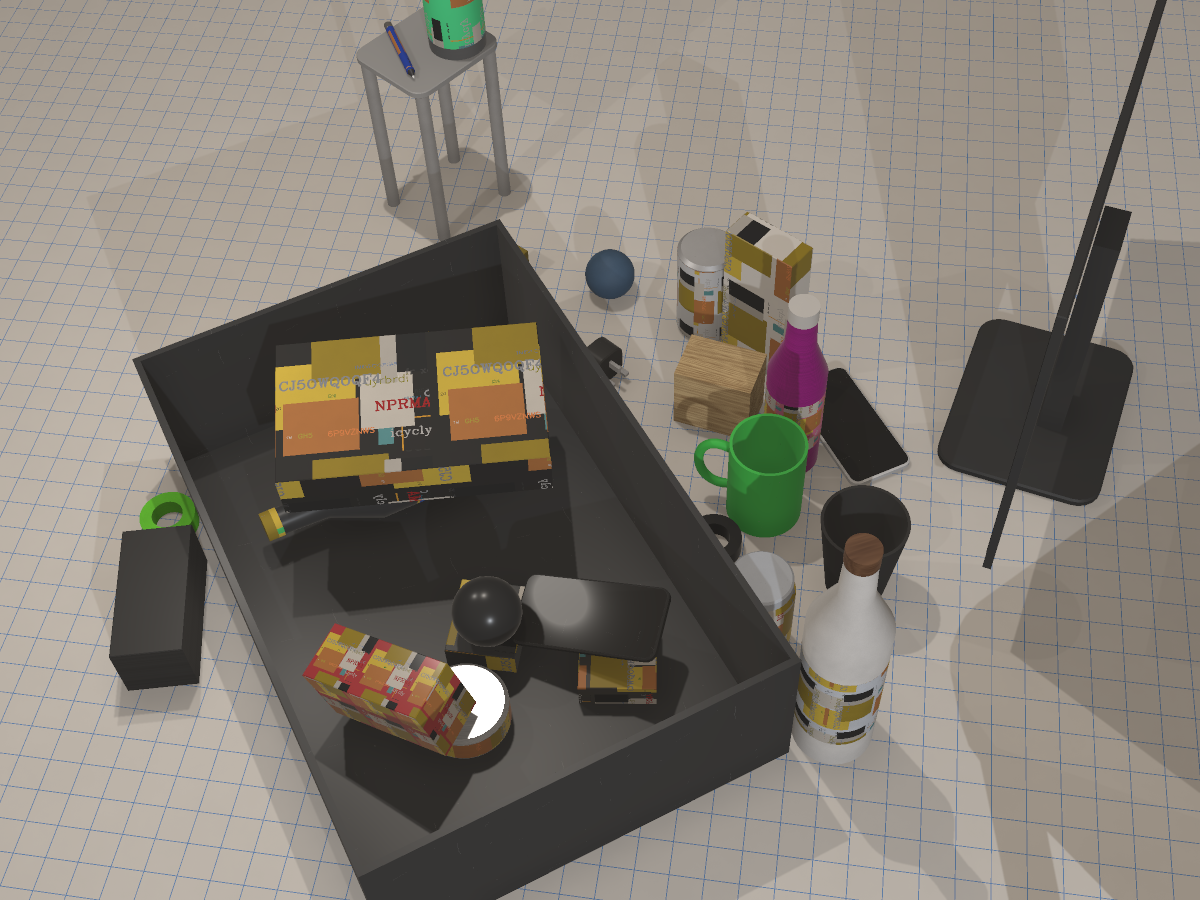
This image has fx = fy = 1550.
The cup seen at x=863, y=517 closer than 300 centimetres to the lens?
Yes
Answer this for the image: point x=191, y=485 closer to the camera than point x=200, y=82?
Yes
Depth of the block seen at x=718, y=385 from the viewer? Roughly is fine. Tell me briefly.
The block seen at x=718, y=385 sits 160 centimetres from the camera.
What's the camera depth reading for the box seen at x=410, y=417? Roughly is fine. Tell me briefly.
Relative to the camera, the box seen at x=410, y=417 sits at a depth of 148 centimetres.
